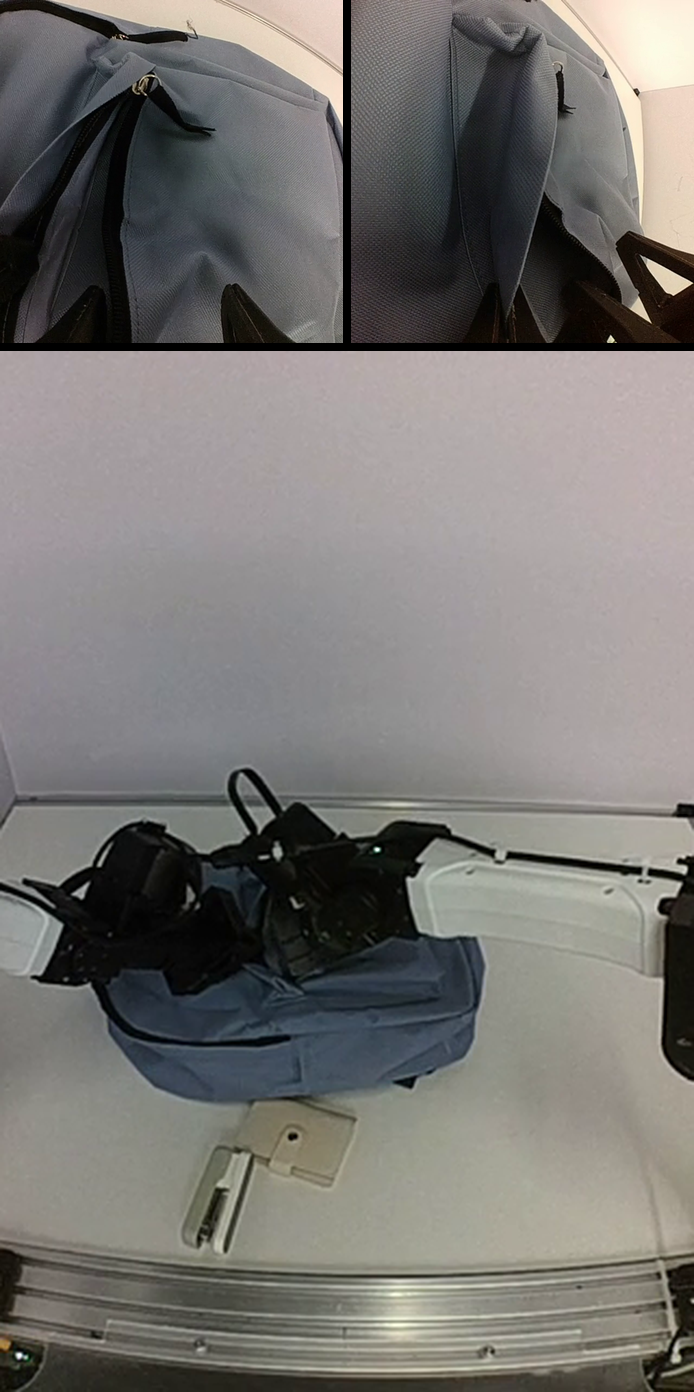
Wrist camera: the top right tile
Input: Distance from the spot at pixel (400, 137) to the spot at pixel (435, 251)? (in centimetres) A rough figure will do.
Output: They're about 4 centimetres apart.
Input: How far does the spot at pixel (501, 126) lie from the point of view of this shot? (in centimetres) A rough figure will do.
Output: I'd estimate 10 centimetres.
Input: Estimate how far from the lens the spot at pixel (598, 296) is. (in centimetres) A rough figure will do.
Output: Maybe 10 centimetres.
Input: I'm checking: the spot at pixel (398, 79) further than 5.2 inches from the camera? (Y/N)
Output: N
